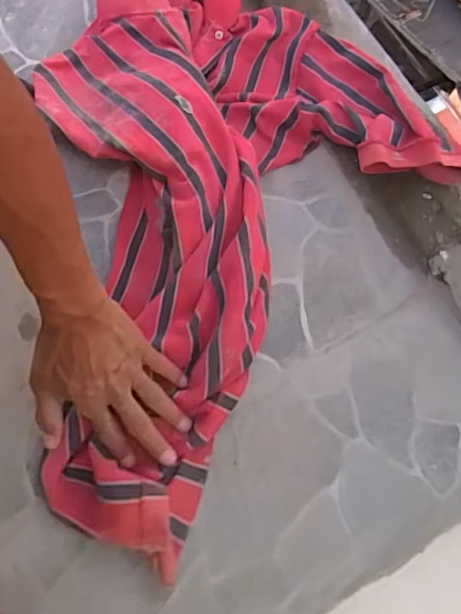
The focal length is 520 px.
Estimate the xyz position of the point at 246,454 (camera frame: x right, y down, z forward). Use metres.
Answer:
(0.016, 0.132, 0.573)

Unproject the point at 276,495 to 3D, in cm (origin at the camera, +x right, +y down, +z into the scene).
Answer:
(4.3, 16.4, 56.3)

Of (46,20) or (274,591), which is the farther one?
(46,20)

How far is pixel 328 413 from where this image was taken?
1.874ft

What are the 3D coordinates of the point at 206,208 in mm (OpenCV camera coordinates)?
(-26, -106, 544)

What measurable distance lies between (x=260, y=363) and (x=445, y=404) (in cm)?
18.8

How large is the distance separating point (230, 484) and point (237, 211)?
259 mm

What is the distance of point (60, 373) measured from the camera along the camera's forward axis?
49.7cm

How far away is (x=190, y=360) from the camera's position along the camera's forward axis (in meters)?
0.56

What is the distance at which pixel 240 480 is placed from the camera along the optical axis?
569mm

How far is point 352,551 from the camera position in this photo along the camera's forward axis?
54.7cm

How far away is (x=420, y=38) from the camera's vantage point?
2.014ft

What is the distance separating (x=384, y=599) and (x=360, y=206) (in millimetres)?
358

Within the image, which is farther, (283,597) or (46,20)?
(46,20)

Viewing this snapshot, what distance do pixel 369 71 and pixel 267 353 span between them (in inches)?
13.70

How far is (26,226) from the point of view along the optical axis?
1.221 feet

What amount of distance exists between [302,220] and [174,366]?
0.21 metres

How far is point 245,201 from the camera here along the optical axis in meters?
0.54

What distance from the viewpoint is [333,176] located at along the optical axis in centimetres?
60.7

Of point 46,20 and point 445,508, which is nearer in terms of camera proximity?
point 445,508

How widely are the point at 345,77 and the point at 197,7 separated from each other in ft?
0.70
